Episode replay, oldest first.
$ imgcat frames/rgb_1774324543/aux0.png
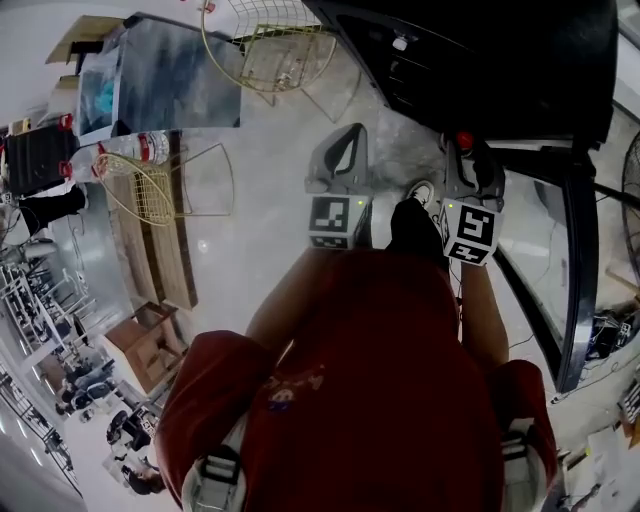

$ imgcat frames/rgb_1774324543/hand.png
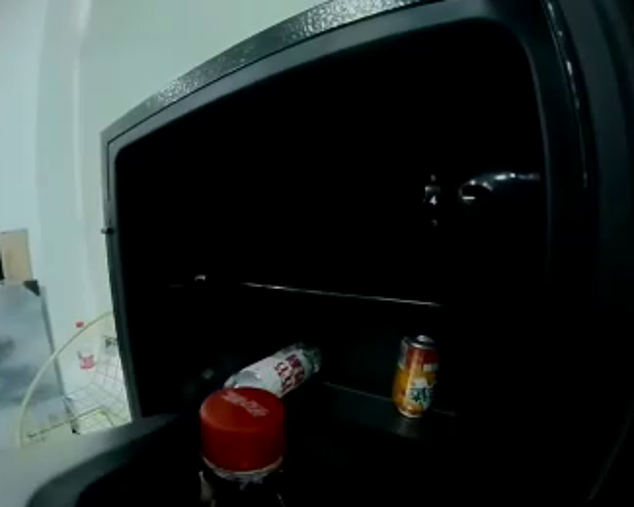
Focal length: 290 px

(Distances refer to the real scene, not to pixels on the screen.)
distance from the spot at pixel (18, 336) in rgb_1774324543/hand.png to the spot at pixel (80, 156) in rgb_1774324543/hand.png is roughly 30.3 inches
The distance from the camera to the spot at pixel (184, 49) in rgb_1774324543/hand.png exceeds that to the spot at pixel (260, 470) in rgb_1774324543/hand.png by 29.8 inches.
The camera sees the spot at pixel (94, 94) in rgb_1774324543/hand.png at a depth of 36.3 inches.
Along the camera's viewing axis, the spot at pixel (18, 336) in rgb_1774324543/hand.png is 25.2 inches out.
